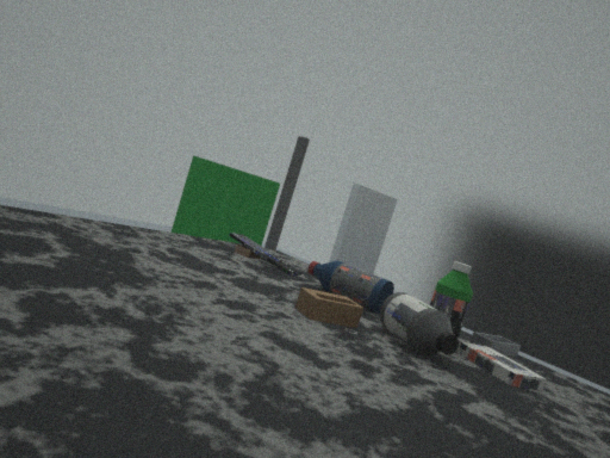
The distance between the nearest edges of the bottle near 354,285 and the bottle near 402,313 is 0.087 metres.
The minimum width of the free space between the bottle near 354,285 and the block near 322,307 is 0.110 metres.
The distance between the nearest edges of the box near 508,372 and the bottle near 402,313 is 0.068 metres.
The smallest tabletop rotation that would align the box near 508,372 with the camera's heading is 25°.
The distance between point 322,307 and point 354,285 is 0.213 metres.
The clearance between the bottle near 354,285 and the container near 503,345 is 0.166 metres.
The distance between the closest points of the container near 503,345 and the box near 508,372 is 0.057 metres.
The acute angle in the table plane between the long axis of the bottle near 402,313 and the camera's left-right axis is 69°.
